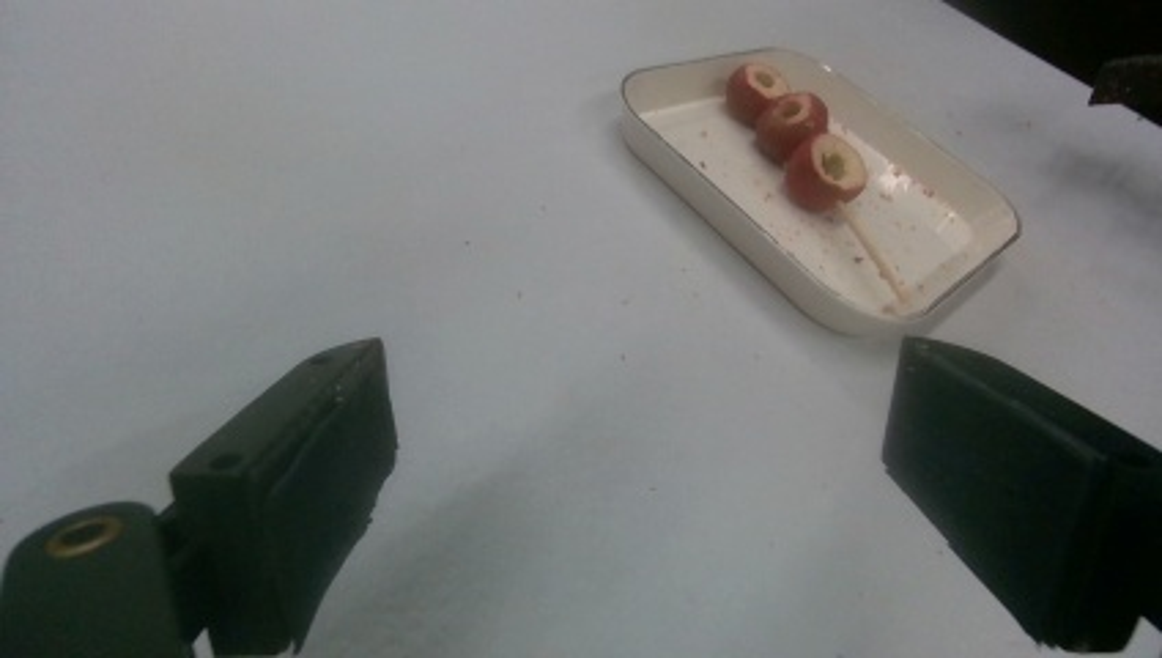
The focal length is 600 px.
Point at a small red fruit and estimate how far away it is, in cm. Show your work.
Location: (757, 86)
Opposite edges: (729, 110), (773, 69)
Span in the image = sqrt((773 - 729)^2 + (110 - 69)^2) = 60 px
Real span ≈ 2.9 cm
Depth = focal length * real span / span in the image = 600 * 2.9 / 60 = 29.0 cm
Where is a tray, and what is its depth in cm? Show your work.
Location: (938, 220)
Opposite edges: (693, 61), (950, 296)
Span in the image = sqrt((950 - 693)^2 + (296 - 61)^2) = 348 px
Real span ≈ 15.3 cm
Depth = focal length * real span / span in the image = 600 * 15.3 / 348 = 26.4 cm
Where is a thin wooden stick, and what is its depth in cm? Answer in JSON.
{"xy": [845, 212], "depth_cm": 25.0}
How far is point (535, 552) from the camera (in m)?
0.136
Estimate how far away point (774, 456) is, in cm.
17.1
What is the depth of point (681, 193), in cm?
23.2
